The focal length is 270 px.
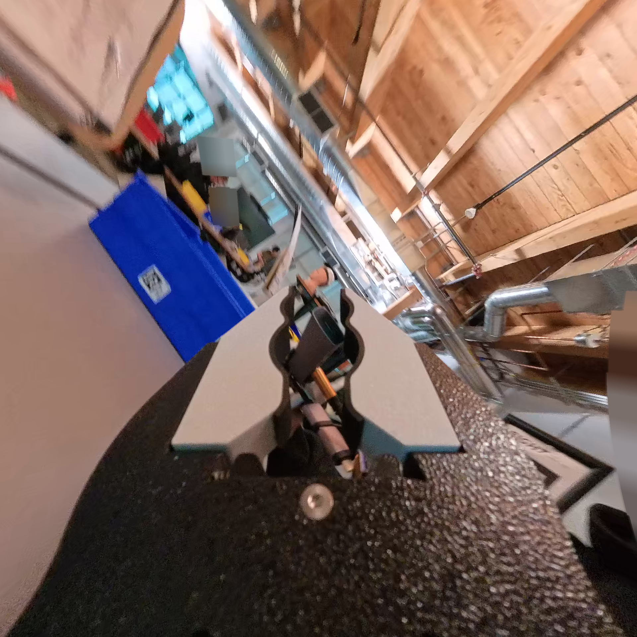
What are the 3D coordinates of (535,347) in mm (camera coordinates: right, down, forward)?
(2455, 332, 3022)

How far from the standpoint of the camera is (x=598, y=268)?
5.779 feet

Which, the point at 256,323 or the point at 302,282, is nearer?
the point at 256,323

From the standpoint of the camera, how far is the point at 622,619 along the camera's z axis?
9.54 inches

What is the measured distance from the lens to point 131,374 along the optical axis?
26.1cm

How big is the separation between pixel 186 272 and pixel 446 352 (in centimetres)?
508.2

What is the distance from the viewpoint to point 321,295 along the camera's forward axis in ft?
11.299

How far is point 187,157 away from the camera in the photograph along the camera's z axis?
327.9 cm

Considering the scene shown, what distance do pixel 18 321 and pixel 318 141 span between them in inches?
167.99

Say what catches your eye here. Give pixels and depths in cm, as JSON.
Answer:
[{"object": "hub", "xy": [318, 341], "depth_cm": 15.3}, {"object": "orange plug", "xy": [325, 382], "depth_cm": 18.9}, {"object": "blue bin", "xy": [165, 261], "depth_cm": 37.3}, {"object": "silver connector", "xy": [324, 427], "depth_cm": 19.0}]

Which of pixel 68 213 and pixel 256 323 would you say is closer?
pixel 256 323

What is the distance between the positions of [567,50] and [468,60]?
31.96 inches

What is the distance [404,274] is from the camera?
3999 mm

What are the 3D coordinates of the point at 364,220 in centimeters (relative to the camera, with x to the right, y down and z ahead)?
(68.5, -147.8, 401.4)

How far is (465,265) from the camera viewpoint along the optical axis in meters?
3.630

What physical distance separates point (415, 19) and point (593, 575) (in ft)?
12.737

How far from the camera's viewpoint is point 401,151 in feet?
12.090

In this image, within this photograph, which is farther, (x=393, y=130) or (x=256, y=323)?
(x=393, y=130)
